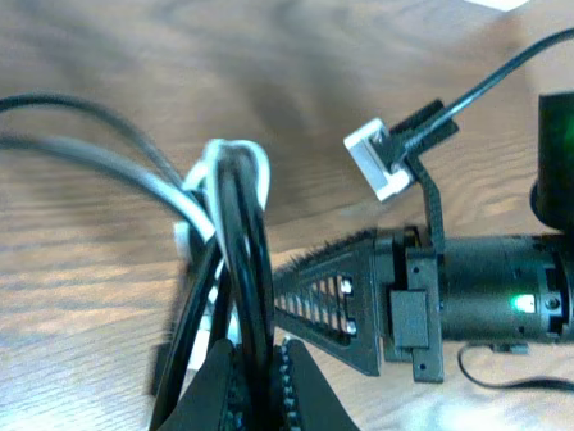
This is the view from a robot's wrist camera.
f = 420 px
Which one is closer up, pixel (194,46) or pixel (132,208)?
The closer one is pixel (132,208).
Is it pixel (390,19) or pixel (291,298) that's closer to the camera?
Should be pixel (291,298).
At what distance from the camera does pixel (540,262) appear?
20.4 cm from the camera.
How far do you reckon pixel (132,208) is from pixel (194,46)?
About 16.3 cm apart.
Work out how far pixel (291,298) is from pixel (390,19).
~47.1 cm
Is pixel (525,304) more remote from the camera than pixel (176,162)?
No.
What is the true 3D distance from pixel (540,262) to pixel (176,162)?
That's roughly 26.1 cm.
